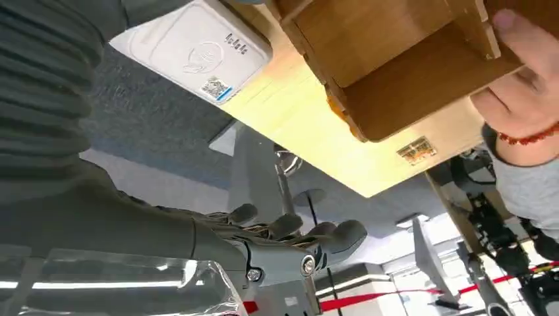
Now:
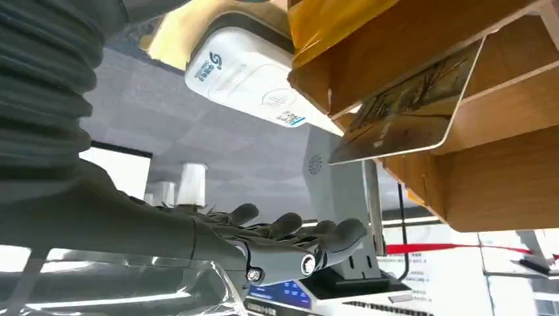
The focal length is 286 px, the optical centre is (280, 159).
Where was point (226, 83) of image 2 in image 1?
[152, 32]
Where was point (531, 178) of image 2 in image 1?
[424, 85]
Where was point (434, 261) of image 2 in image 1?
out of view
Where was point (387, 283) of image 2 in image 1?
out of view
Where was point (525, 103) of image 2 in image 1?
[405, 26]
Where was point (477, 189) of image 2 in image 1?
[389, 110]
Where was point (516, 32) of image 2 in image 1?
out of view
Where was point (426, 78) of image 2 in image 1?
out of view
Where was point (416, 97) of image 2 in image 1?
out of view
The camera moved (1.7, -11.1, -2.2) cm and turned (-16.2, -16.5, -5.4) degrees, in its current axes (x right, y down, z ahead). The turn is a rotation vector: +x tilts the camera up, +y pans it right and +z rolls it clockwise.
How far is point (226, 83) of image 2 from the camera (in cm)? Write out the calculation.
In image 1: (152, 32)
Lens distortion: small
With the camera's turn undone = (152, 32) rotated by (16.2, 16.5, 5.4) degrees = (245, -75)
Shift in y = -75 - 83 = -158 px
Pixels from centre = -75 - 159 = -234 px
Depth = (focal length * move down - pixels from centre * move ahead) / shift = (286 * (-11.1) - (-234) * (-2.2)) / (-158) = (-3174.6 - 514.8) / (-158) = -3689.4 / (-158) = 23.4 cm
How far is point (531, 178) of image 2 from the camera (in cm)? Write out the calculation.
In image 1: (424, 85)
Lens distortion: small
With the camera's turn undone = (424, 85) rotated by (16.2, 16.5, 5.4) degrees = (597, -19)
Shift in y = -19 - 178 = -197 px
Pixels from centre = -19 - 159 = -178 px
Depth = (focal length * move down - pixels from centre * move ahead) / shift = (286 * (-11.1) - (-178) * (-2.2)) / (-197) = (-3174.6 - 391.6) / (-197) = -3566.2 / (-197) = 18.1 cm
